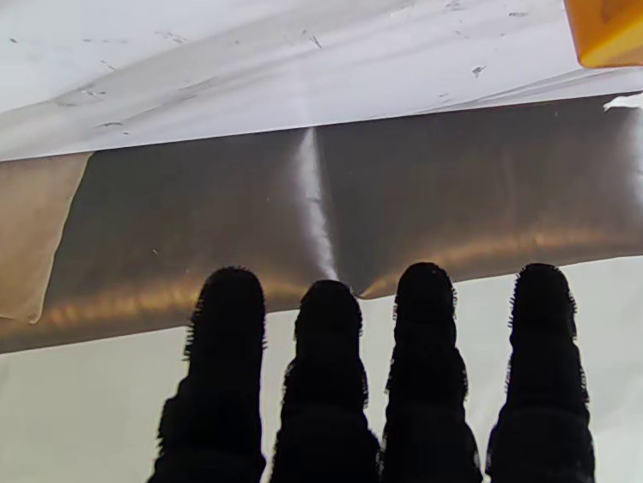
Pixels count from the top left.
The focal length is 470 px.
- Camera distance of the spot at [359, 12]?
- approx. 25.5 centimetres
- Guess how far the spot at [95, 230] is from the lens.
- approx. 47.4 centimetres
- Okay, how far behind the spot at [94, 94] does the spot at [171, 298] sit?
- approx. 12.9 centimetres
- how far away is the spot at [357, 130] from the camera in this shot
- approx. 48.9 centimetres
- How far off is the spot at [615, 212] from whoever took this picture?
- approx. 48.3 centimetres
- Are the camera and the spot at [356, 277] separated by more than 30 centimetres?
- yes
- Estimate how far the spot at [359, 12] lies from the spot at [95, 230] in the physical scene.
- approx. 33.3 centimetres
